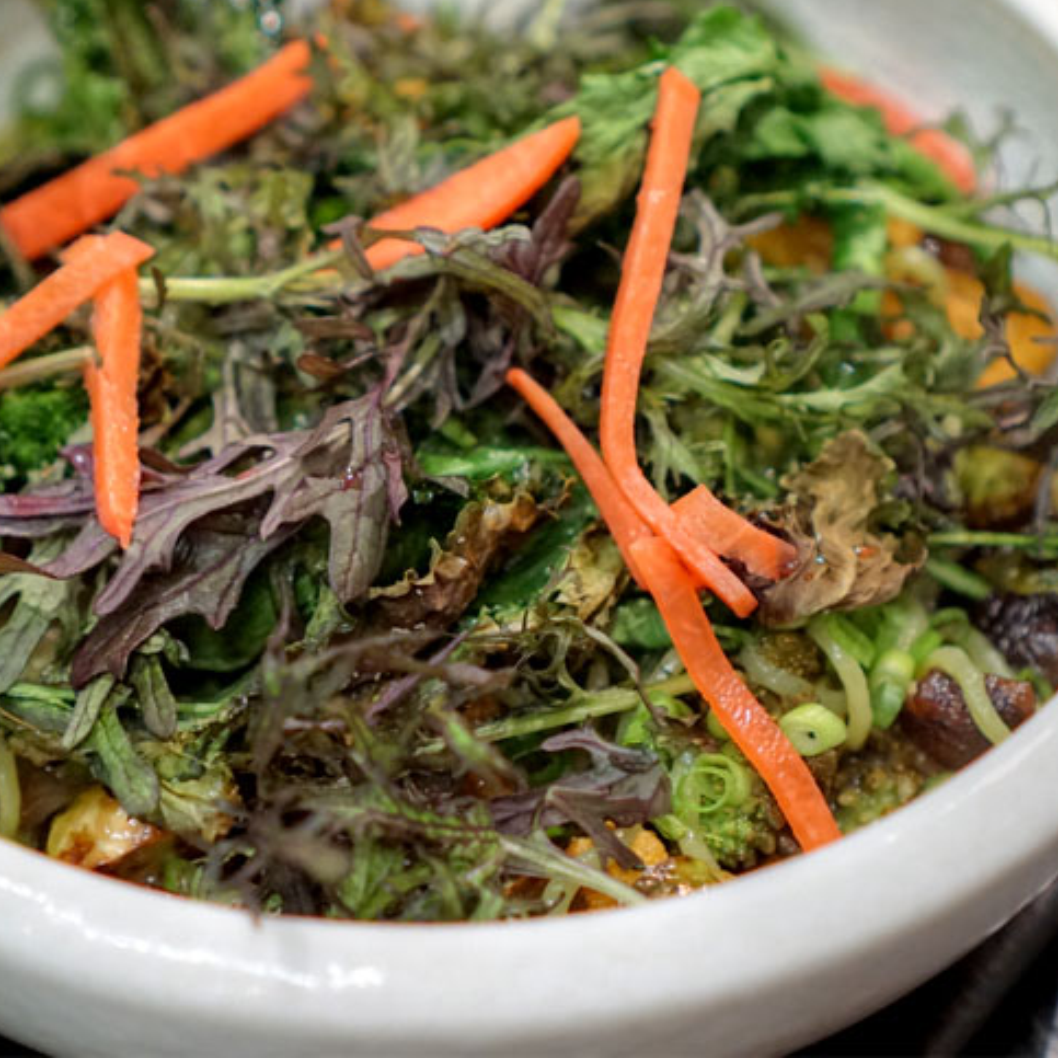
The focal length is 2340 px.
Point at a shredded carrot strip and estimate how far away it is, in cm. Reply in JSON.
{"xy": [640, 318], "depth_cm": 26.3}
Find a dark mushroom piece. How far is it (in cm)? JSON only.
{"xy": [1045, 629], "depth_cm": 27.4}
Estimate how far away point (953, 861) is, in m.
0.222
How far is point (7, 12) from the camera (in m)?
0.340
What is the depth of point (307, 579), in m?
0.260
